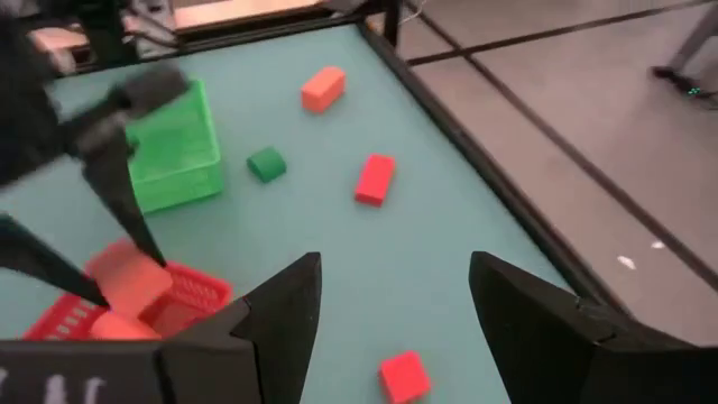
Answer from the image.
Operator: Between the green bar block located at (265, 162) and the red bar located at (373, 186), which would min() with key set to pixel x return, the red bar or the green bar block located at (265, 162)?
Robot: the green bar block
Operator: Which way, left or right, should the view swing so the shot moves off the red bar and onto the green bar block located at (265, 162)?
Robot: left
